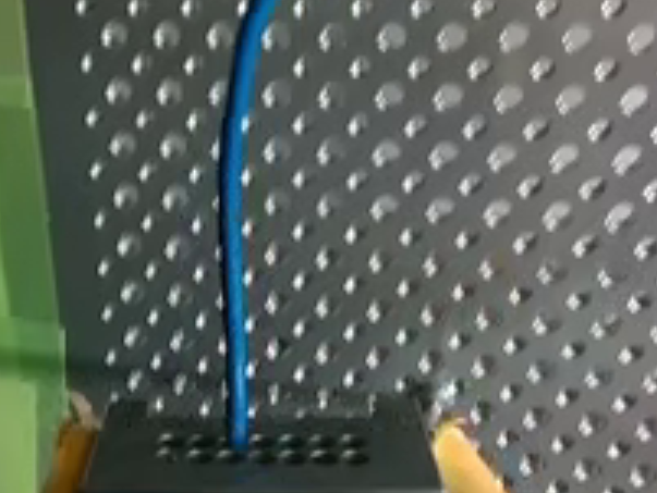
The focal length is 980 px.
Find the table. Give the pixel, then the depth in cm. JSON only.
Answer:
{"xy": [609, 236], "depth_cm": 35.4}

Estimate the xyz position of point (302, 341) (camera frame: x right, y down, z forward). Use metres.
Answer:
(-0.010, 0.037, 0.385)

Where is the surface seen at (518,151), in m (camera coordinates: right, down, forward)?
(0.065, -0.032, 0.350)

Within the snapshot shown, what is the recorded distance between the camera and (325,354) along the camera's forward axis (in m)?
0.387

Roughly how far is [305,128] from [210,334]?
0.092 m

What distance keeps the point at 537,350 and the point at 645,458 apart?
59mm

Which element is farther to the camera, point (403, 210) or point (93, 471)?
point (403, 210)

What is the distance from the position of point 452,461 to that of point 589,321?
0.252m

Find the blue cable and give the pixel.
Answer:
[233, 236]

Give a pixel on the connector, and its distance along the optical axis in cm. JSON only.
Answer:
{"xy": [263, 452], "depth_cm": 11.5}

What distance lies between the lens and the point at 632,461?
1.240ft

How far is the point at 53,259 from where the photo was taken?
39.1 centimetres

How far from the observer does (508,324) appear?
36.9 cm

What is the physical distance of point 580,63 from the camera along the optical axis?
338mm

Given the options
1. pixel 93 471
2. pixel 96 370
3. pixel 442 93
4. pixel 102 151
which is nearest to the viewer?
pixel 93 471

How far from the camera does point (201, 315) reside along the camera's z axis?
38.8 centimetres

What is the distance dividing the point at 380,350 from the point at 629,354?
90mm

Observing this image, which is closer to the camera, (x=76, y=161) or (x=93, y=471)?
(x=93, y=471)

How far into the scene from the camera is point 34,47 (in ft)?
1.199

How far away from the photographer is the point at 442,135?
0.352 m
